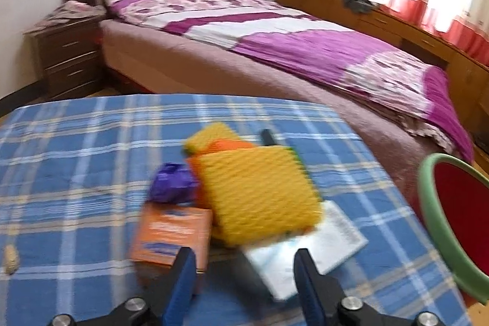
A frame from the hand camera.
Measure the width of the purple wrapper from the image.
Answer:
Around 31 mm
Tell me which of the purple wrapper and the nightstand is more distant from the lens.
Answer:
The nightstand
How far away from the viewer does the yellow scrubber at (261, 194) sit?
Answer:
Around 186 mm
